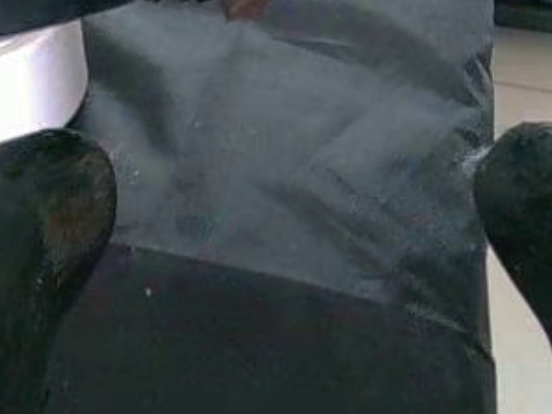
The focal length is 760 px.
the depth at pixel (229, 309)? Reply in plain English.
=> Roughly 13.2 cm from the viewpoint.
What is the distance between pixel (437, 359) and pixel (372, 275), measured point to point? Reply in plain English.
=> I'd say 1.8 cm.
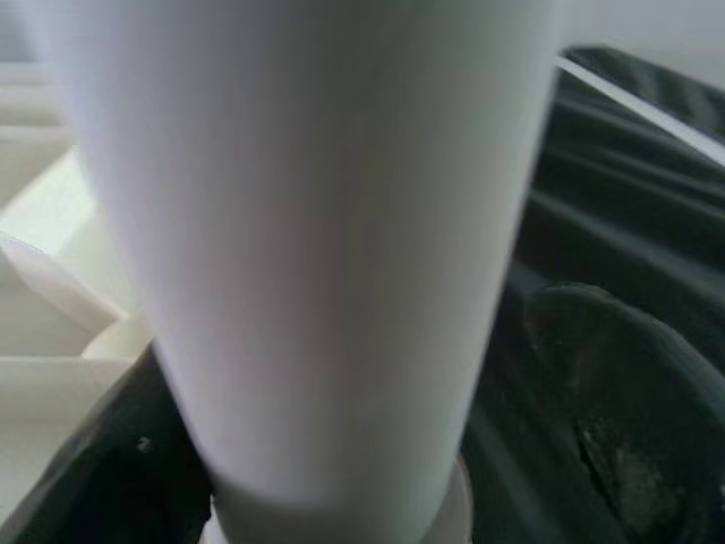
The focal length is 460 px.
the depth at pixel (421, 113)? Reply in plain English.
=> Roughly 4.6 cm from the viewpoint.
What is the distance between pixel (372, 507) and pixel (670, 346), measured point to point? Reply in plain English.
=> I'd say 4.9 cm.
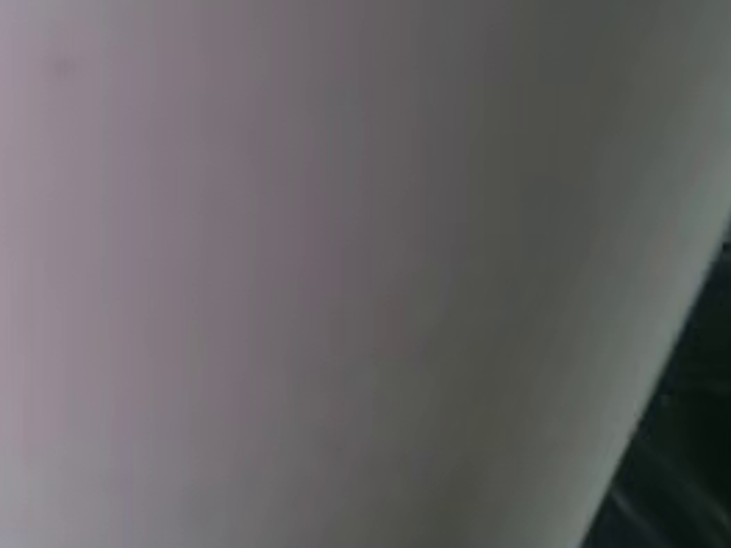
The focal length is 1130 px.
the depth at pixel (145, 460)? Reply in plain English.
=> Roughly 5.4 cm from the viewpoint.
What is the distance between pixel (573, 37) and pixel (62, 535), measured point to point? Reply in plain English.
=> I'd say 3.5 cm.
